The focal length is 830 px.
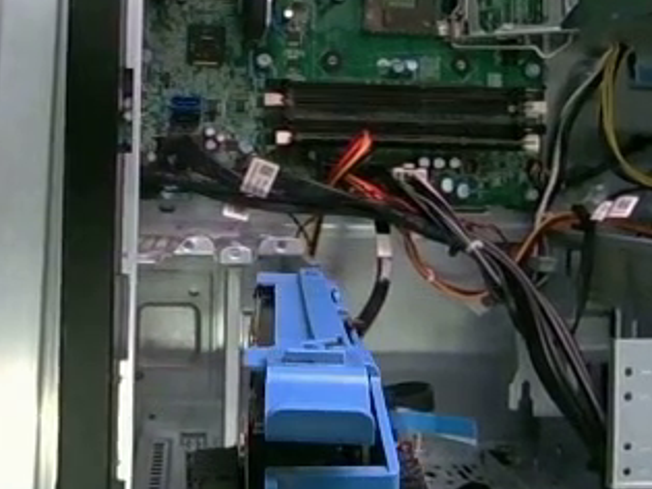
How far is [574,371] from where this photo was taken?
39.0 cm

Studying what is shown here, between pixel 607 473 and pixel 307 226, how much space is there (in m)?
0.172

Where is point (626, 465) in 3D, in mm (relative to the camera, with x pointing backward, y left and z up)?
(-348, -120, -87)

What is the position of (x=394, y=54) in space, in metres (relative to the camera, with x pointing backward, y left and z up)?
(-0.463, -0.039, 0.108)

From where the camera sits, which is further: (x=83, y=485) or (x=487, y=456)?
(x=487, y=456)

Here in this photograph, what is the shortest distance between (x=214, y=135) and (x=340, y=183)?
0.078m

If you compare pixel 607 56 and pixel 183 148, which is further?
pixel 607 56

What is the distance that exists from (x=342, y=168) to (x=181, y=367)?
0.155m

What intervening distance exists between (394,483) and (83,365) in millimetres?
191

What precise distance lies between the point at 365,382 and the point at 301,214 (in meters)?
0.287

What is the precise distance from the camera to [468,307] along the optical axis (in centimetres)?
50.1

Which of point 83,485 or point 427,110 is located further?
point 427,110

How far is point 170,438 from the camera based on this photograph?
0.461 m

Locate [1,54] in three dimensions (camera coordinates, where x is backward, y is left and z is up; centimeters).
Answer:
(-44.0, 18.2, 10.6)

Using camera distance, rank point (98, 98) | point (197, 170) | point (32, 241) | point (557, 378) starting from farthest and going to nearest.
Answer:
point (32, 241), point (197, 170), point (557, 378), point (98, 98)

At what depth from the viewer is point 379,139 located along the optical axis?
452mm

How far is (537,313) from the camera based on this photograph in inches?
15.56

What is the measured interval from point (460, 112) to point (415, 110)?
0.027 metres

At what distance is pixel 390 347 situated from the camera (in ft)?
1.618

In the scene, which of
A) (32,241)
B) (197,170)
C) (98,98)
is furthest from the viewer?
(32,241)

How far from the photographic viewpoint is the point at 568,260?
18.12 inches

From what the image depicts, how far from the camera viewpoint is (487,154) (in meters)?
0.477

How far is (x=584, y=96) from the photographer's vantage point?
1.576 feet
